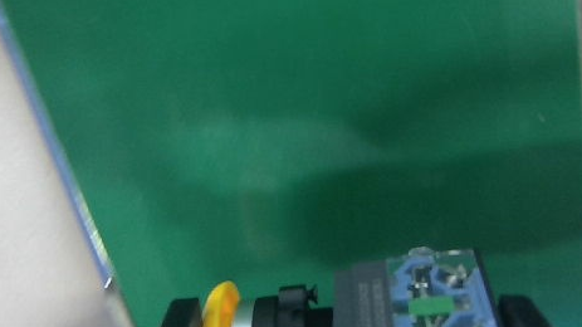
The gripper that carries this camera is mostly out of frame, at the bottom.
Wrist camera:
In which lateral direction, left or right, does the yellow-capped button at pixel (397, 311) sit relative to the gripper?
right
